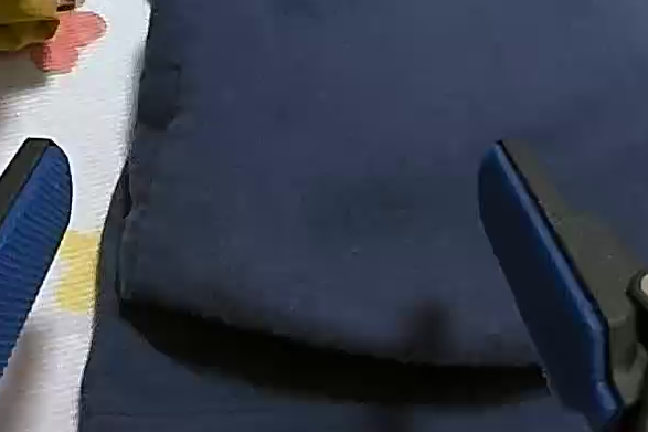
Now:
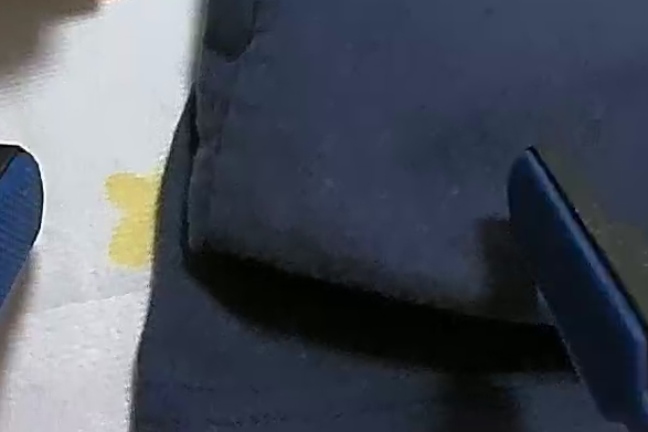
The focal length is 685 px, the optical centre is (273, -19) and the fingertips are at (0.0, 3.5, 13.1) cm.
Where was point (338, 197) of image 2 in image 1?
[249, 255]
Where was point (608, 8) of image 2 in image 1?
[517, 76]
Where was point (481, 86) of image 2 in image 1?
[387, 154]
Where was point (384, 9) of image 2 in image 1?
[299, 86]
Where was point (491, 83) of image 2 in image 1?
[397, 151]
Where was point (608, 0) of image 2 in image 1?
[518, 69]
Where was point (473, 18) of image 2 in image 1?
[383, 92]
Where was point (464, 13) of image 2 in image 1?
[374, 88]
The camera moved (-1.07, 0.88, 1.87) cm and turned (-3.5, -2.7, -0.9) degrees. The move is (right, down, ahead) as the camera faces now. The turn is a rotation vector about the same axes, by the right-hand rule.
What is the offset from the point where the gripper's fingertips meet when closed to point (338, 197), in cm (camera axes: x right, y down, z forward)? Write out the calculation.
In image 1: (249, 255)
Lens distortion: too large to triangulate
Depth by eye ~ 11.6 cm
Right of the camera = (x - centre x) * depth / focal length = (338 - 273) * 11.6 / 685 = 1.1 cm
Down from the camera = (y - centre y) * depth / focal length = (197 - (-19)) * 11.6 / 685 = 3.7 cm
From the fingertips = (right, down, depth) - fingertips = (1.1, 3.7, 11.6) - (0.0, 3.5, 13.1) = (1.1, 0.2, -1.5) cm
Would the fingertips close on that exact spot? yes
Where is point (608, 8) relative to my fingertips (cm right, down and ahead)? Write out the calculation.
In image 1: (517, 76)
Lens distortion: too large to triangulate
Depth by eye ~ 16.3 cm
Right of the camera ~ 8.7 cm
Down from the camera ~ 0.7 cm
From the fingertips = (right, down, depth) - fingertips = (8.7, 0.7, 16.3) - (0.0, 3.5, 13.1) = (8.7, -2.8, 3.2) cm
Would the fingertips close on that exact spot? no
